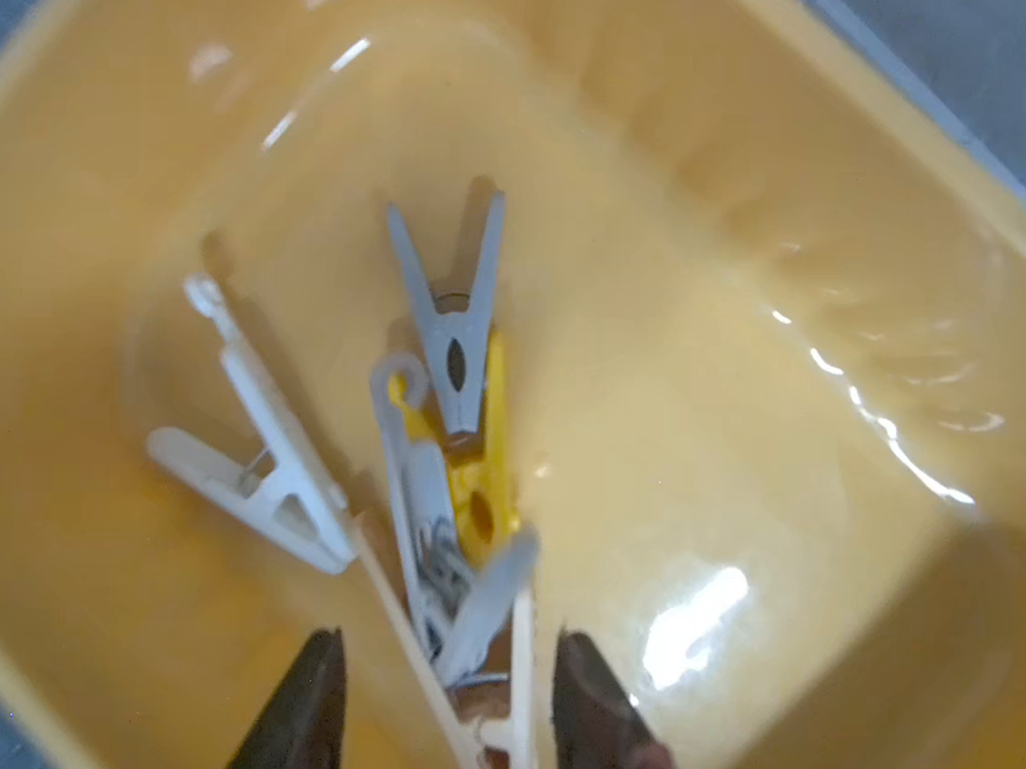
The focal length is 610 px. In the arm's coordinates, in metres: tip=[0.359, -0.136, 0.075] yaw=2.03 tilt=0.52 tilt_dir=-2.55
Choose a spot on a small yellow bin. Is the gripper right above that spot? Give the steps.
Small yellow bin: pixel (656, 143)
Spot straight below the gripper: (477, 552)
Gap right in the picture ≈ 0.043 m
Gap up in the picture ≈ 0.091 m
Picture right, in the arm's axes = (cos(yaw), sin(yaw)) = (cos(2.03), sin(2.03)) = (-0.443, 0.896)
Picture up, in the arm's axes = (-sin(yaw), cos(yaw)) = (-0.896, -0.443)
Move = gap right × picture right + gap up × picture up = 0.043 × (-0.443, 0.896) + 0.091 × (-0.896, -0.443) = (-0.101, -0.002) m
Goal = tip + move = (0.359, -0.136) + (-0.101, -0.002) = (0.258, -0.138) m
Length of the move = √((-0.101)² + (-0.002)²) = 0.101 m
Lined up (within 0.02 m)? 0.101 ≥ 0.02, so no
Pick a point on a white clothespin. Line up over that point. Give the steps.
White clothespin: pixel (524, 711)
Spot straight below the gripper: (477, 552)
Gap right in the picture ≈ 0.011 m
Gap up in the picture ≈ -0.036 m
Picture right, in the arm's axes = (cos(yaw), sin(yaw)) = (cos(2.03), sin(2.03)) = (-0.443, 0.896)
Picture up, in the arm's axes = (-sin(yaw), cos(yaw)) = (-0.896, -0.443)
Move = gap right × picture right + gap up × picture up = 0.011 × (-0.443, 0.896) + (-0.036) × (-0.896, -0.443) = (0.027, 0.026) m
Goal = tip + move = (0.359, -0.136) + (0.027, 0.026) = (0.386, -0.110) m
Length of the move = √(0.027² + 0.026²) = 0.037 m
Lined up before the move (within 0.02 m)? 0.037 ≥ 0.02, so no
